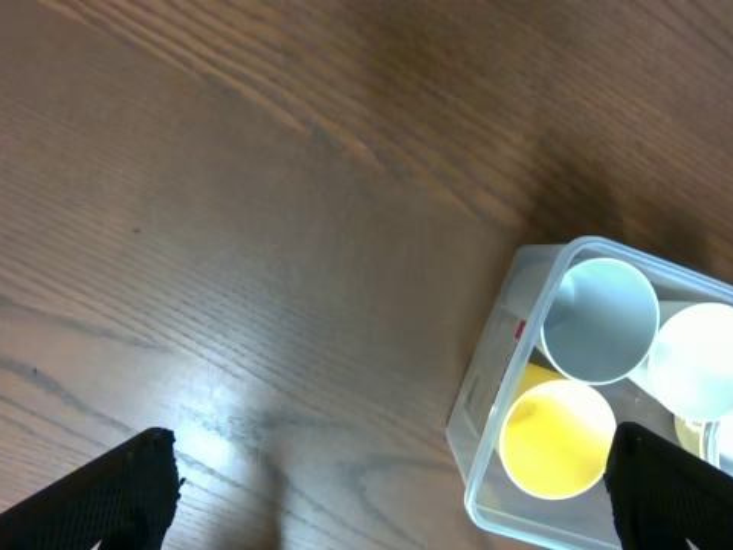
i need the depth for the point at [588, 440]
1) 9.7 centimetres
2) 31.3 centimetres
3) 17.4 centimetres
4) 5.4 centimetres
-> 2
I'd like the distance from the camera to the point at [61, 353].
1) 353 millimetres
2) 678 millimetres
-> 1
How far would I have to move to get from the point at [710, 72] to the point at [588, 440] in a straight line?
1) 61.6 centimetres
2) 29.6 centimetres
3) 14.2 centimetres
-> 2
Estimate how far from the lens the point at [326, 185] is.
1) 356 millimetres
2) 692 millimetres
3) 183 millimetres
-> 1
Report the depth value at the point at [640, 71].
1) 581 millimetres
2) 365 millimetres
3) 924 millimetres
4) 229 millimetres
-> 2
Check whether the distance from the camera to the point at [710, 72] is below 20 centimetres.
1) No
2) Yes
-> 1
